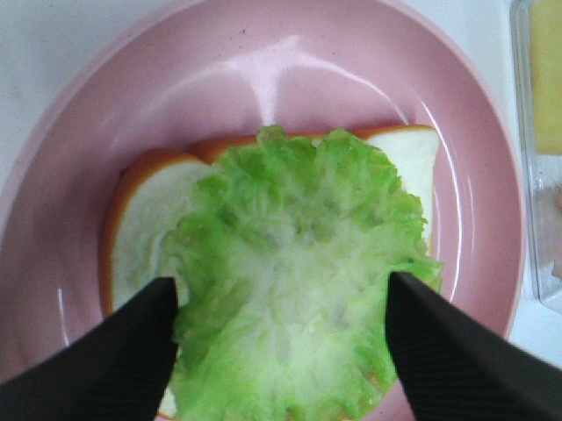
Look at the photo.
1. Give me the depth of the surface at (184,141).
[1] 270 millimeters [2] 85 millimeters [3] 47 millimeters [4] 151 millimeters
4
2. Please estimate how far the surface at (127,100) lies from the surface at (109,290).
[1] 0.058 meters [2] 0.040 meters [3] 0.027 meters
1
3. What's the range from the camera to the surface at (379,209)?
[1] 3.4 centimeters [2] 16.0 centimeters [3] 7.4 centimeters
2
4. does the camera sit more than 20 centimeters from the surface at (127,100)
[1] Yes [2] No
2
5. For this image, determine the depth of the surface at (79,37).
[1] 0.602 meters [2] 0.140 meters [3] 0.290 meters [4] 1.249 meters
2
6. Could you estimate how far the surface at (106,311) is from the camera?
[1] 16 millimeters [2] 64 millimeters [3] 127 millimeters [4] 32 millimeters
3
